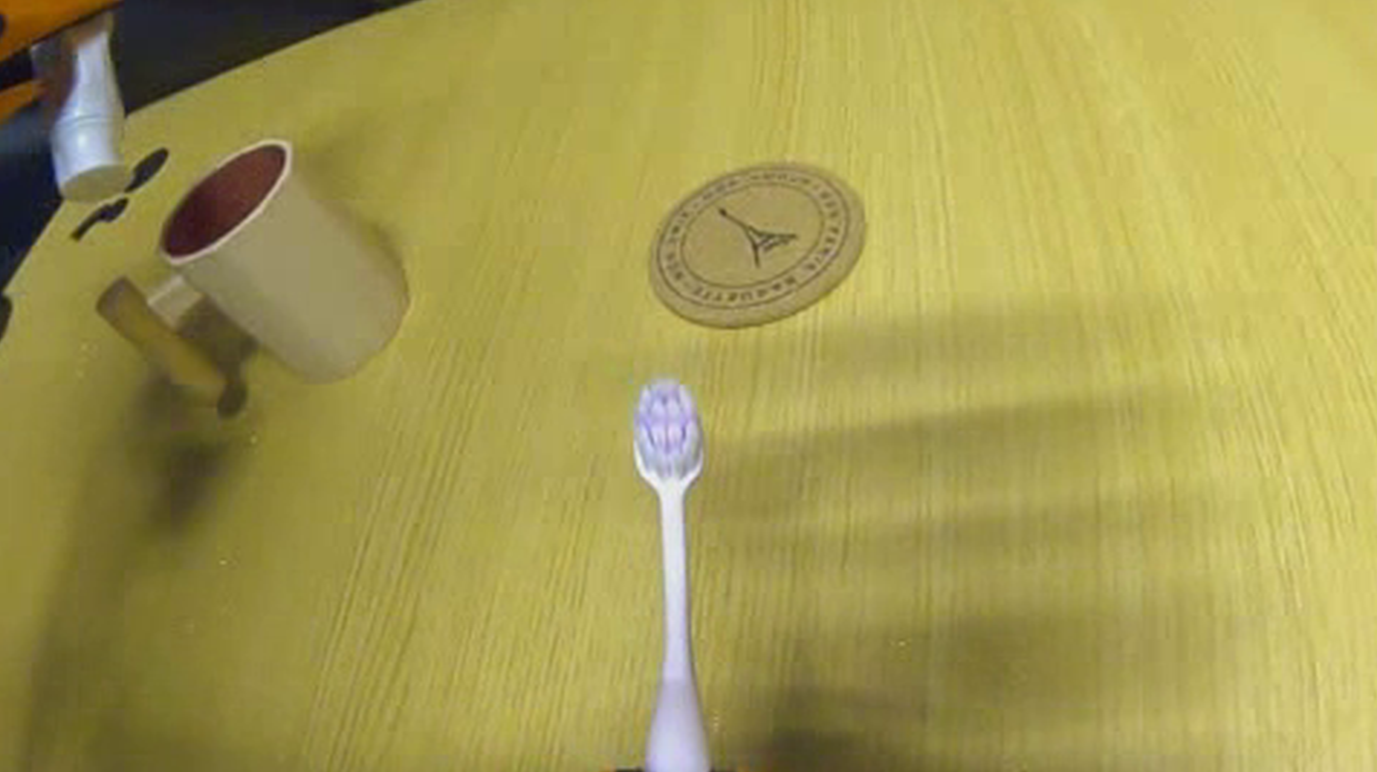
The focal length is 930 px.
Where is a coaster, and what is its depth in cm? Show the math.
Position in the image: (756, 244)
Opposite edges: (651, 281), (859, 212)
Size in pixels = √((859 − 651)² + (281 − 212)²) = 219 px
Physical size ≈ 9.1 cm
Depth = focal length × physical size ÷ size in pixels = 930 × 9.1 ÷ 219 = 38.6 cm
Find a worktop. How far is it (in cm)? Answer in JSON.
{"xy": [1242, 478], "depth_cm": 23.8}
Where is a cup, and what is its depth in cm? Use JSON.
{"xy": [279, 255], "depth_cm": 36.6}
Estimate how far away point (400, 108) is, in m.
0.564
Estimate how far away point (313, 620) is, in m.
0.343
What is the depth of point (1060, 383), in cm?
28.3
